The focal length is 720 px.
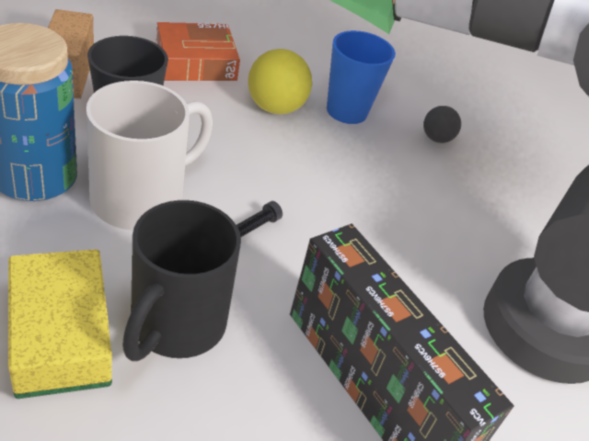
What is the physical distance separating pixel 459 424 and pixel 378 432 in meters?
0.09

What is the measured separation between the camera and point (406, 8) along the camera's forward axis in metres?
0.54

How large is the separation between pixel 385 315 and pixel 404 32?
0.56 metres

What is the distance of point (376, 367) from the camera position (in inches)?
19.00

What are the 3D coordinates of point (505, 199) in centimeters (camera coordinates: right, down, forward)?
(21.2, -2.1, 72.1)

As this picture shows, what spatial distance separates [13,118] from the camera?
54.1 centimetres

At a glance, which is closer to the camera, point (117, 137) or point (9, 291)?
point (9, 291)

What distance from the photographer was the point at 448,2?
0.51m

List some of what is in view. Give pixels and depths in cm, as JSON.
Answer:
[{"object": "ball", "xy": [442, 124], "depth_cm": 74.2}, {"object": "sponge", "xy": [57, 323], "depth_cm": 48.2}, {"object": "box", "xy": [199, 51], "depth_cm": 76.6}, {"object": "jar", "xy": [36, 114], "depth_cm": 54.3}]

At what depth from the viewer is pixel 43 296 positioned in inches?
19.54

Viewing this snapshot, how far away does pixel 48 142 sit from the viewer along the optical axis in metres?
0.57

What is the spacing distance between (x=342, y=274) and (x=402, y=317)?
50mm

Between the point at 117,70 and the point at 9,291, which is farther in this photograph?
the point at 117,70

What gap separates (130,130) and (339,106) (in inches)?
9.18

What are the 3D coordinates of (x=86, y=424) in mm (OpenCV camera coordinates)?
(-137, 136, 475)

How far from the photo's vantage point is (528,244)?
0.68 metres

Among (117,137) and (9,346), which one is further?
(117,137)

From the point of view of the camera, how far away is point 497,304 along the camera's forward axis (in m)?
0.57
